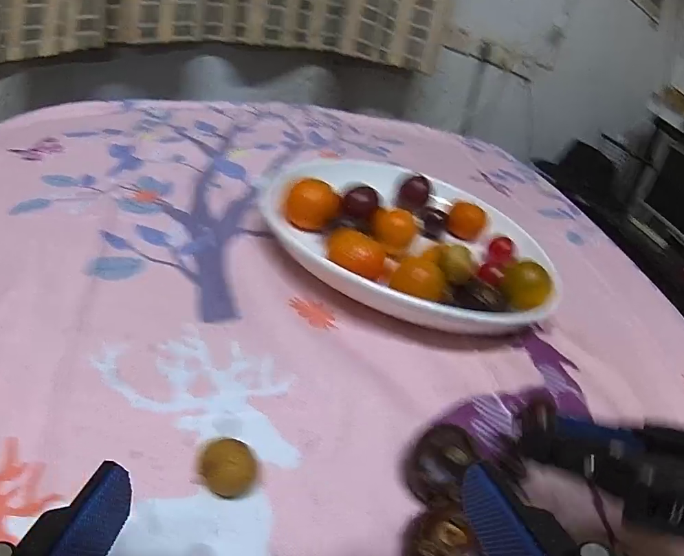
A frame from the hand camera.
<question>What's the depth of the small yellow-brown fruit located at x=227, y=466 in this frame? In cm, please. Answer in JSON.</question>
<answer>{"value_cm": 15}</answer>
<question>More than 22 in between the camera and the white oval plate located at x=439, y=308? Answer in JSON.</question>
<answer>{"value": false}</answer>
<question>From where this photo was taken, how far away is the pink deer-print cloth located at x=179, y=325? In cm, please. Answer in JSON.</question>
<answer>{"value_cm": 23}</answer>
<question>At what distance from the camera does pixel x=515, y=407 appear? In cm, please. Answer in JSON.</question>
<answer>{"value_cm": 24}</answer>
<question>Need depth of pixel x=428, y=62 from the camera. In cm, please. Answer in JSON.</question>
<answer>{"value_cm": 95}</answer>
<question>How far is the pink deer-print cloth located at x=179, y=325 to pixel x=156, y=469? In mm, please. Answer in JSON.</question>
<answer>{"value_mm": 94}</answer>
